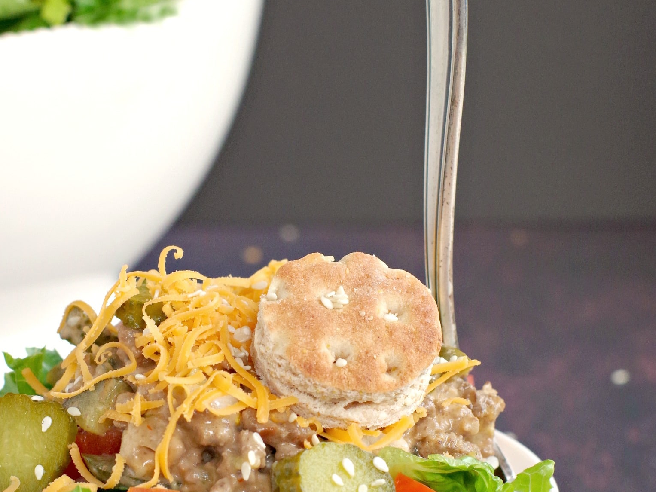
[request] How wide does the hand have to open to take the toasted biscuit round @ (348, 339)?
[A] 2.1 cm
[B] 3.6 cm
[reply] [B]
